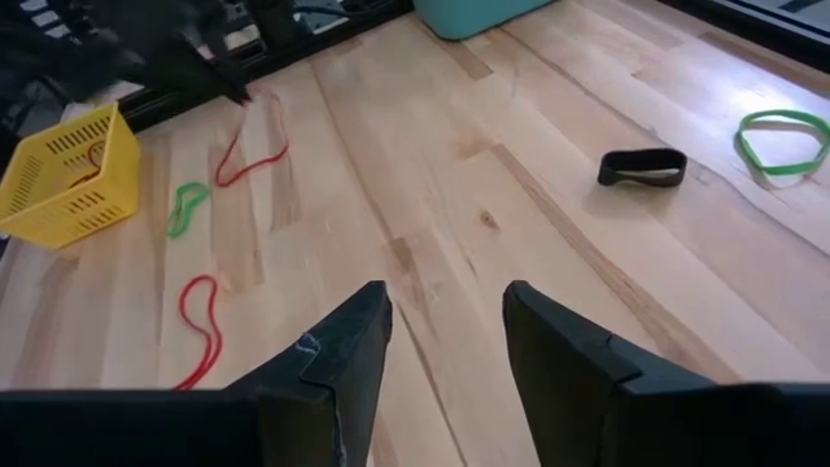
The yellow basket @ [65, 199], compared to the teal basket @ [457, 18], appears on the left side in the image.
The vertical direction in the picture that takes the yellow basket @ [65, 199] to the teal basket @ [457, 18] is up.
